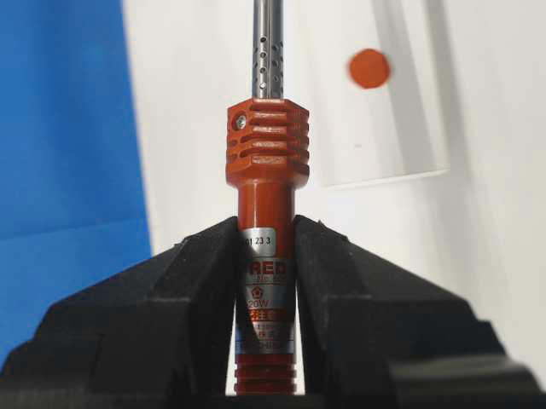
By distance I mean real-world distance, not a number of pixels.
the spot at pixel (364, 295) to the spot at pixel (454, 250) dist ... 7 in
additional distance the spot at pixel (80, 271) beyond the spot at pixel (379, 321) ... 8 in
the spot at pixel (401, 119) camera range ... 10 in
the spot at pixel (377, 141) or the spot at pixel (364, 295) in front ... the spot at pixel (364, 295)
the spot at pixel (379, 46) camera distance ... 10 in
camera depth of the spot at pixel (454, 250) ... 10 in
